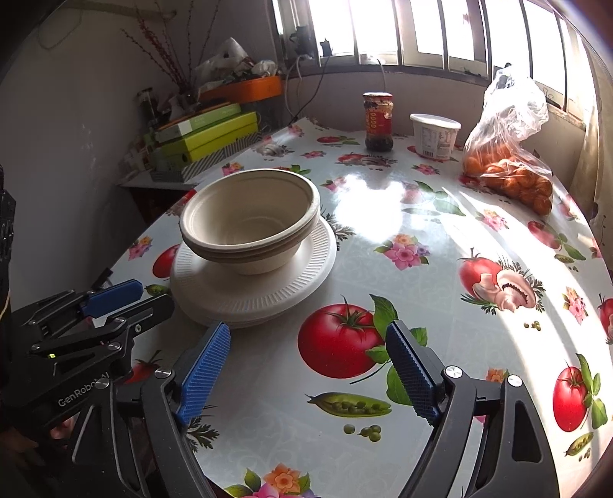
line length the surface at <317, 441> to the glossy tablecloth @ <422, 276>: 17.3 cm
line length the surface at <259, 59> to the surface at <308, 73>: 21.1 cm
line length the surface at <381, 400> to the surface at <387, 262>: 13.6 cm
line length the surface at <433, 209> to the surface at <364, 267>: 15.5 cm
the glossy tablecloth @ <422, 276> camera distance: 21.1 cm
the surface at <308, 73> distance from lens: 62.4 cm
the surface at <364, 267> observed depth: 23.1 cm
